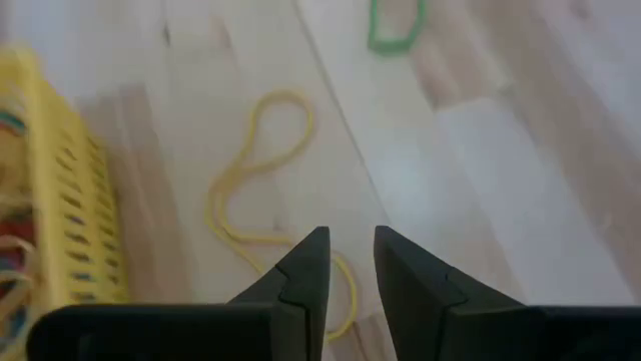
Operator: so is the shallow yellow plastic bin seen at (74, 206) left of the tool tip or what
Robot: yes
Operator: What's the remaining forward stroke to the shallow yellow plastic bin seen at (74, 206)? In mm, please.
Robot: 8 millimeters
